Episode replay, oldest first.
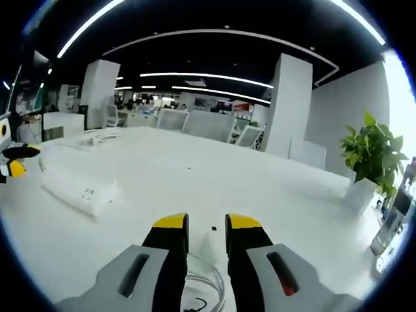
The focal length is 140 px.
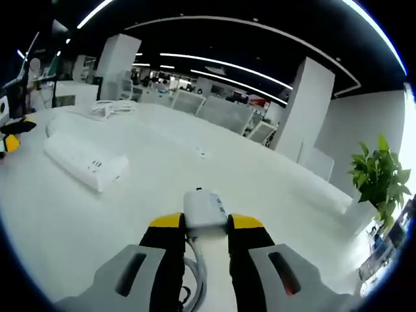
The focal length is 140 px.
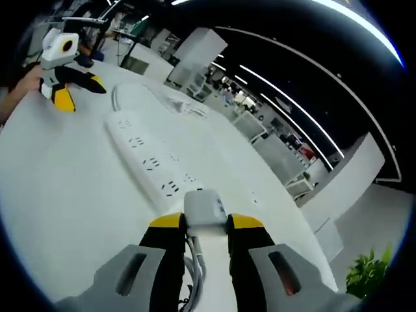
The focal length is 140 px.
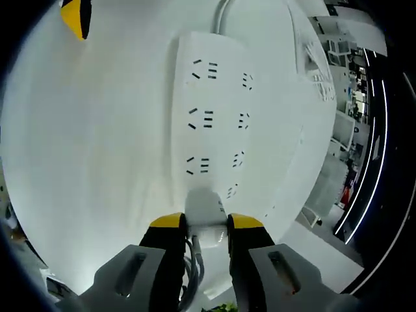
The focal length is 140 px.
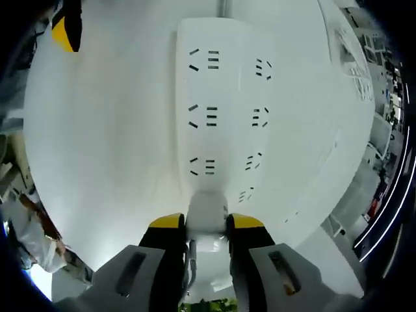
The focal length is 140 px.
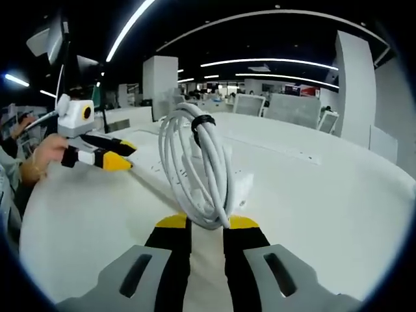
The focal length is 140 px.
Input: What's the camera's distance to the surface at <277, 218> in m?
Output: about 0.14 metres
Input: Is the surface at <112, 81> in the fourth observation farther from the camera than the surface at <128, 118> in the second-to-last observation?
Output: no
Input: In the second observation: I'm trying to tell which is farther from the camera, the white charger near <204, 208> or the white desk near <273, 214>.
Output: the white desk
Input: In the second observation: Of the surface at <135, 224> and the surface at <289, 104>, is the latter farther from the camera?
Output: yes
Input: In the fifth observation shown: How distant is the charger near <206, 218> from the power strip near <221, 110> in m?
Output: about 0.08 metres
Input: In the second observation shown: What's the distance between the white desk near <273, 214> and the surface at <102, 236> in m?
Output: about 0.30 metres
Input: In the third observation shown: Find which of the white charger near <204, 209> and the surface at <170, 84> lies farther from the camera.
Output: the surface at <170, 84>
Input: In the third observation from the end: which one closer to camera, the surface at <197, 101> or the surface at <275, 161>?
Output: the surface at <197, 101>
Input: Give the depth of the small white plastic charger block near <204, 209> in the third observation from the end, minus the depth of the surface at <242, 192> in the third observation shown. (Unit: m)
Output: -0.27 metres
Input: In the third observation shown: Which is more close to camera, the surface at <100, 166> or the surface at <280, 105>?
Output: the surface at <100, 166>
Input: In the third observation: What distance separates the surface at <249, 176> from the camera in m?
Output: about 0.50 metres
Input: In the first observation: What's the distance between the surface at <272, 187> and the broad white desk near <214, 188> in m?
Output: about 0.20 metres
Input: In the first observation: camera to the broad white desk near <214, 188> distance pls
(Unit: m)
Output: about 0.33 metres
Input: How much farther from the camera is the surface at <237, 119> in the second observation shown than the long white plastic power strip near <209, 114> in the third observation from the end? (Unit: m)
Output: 0.89 metres
